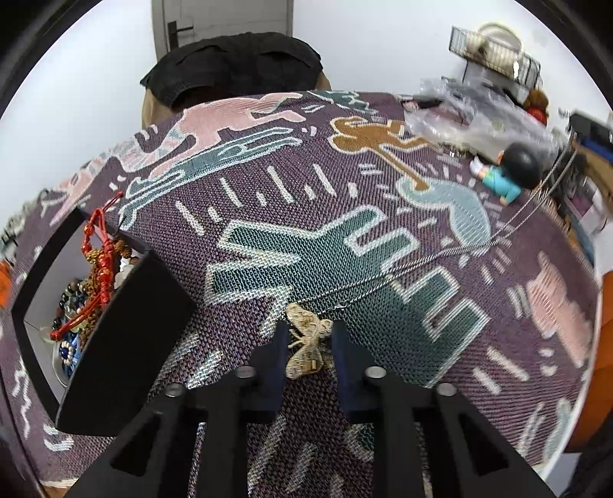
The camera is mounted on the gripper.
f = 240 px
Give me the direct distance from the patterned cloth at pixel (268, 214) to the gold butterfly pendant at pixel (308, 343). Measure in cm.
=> 10.7 cm
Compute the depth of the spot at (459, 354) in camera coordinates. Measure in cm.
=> 12.2 cm
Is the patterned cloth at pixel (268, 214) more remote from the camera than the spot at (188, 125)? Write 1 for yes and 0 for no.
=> 0
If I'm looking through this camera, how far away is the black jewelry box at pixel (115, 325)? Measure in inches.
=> 2.9 in
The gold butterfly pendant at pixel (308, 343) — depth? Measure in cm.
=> 12.4 cm
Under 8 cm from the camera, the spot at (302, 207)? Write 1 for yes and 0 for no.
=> 0
